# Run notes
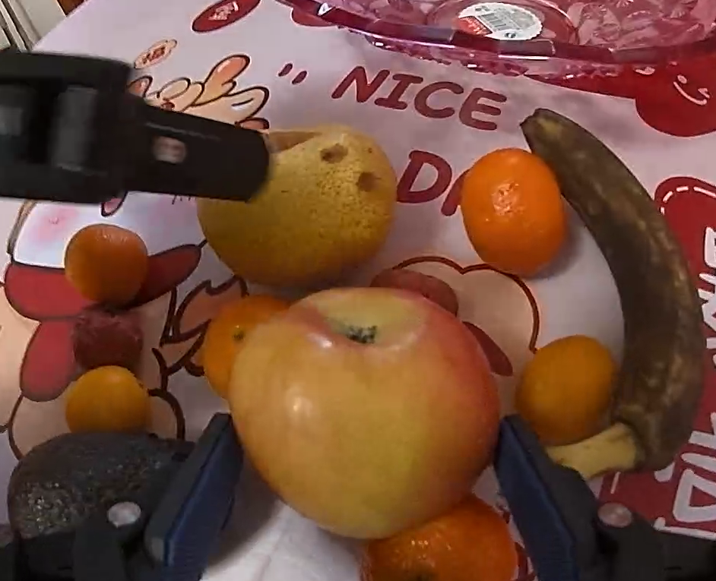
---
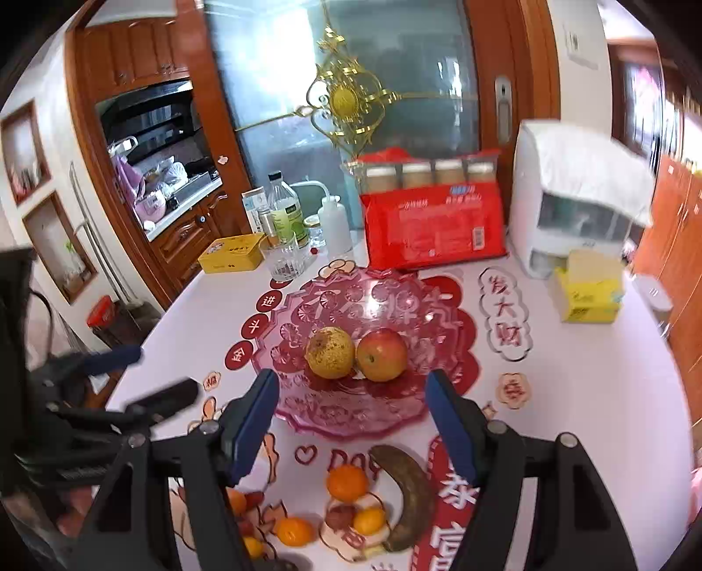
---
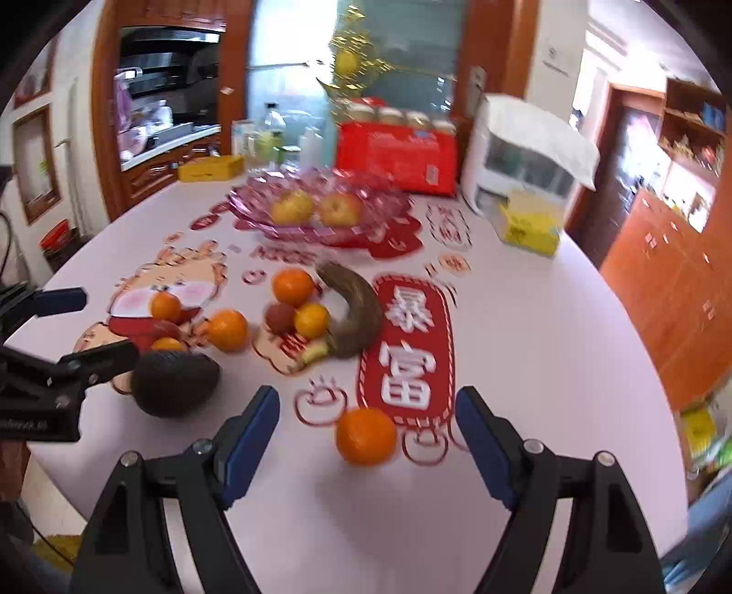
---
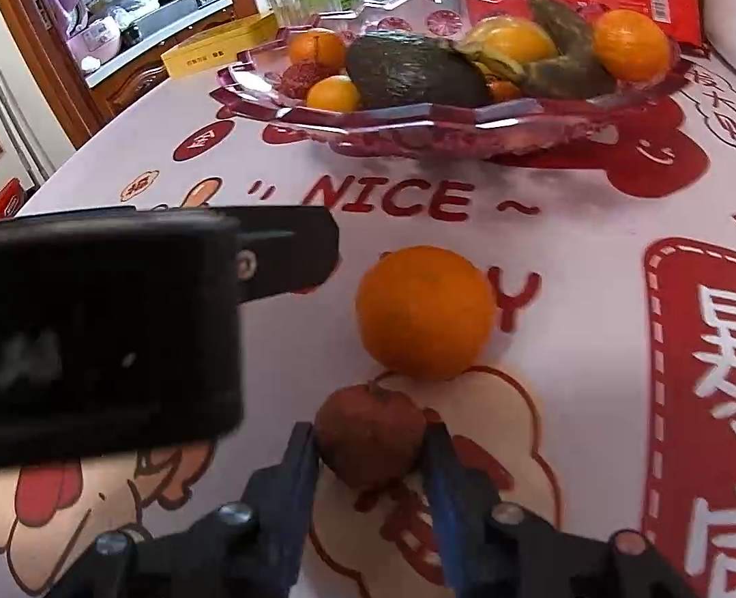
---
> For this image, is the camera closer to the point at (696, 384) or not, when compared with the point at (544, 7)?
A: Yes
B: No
A
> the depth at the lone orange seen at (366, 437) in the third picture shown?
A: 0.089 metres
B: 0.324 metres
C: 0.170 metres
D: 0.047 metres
C
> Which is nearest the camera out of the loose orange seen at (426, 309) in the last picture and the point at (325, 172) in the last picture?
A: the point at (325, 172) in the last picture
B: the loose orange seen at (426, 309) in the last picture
B
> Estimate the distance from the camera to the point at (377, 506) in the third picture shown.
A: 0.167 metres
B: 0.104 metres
A
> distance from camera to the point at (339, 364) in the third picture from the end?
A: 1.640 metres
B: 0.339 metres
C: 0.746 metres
B
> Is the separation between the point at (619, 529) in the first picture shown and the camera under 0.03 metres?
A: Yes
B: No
B
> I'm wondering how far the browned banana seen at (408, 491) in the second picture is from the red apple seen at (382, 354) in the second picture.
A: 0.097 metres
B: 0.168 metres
B
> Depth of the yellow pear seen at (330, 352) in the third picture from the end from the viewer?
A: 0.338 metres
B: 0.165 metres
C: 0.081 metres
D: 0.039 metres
A
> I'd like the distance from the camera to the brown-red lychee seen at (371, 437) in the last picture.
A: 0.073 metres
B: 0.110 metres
B
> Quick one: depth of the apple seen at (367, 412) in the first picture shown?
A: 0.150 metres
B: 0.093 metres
B
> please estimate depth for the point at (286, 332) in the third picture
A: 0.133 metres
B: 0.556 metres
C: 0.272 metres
C
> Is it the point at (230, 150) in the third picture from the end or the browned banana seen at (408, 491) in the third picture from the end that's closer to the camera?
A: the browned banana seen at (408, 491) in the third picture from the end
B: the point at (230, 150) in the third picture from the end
A
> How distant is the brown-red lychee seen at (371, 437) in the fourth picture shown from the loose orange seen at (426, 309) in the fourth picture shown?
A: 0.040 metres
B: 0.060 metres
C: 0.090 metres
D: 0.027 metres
A
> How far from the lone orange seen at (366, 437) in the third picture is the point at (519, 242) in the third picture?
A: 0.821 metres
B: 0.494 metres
B
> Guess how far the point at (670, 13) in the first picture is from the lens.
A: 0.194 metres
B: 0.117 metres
A
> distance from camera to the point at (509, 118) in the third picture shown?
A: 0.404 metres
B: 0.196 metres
A
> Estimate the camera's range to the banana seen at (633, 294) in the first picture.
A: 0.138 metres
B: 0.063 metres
A
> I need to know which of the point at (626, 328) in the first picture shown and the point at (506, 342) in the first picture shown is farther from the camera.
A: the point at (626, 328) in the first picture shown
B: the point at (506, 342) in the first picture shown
B
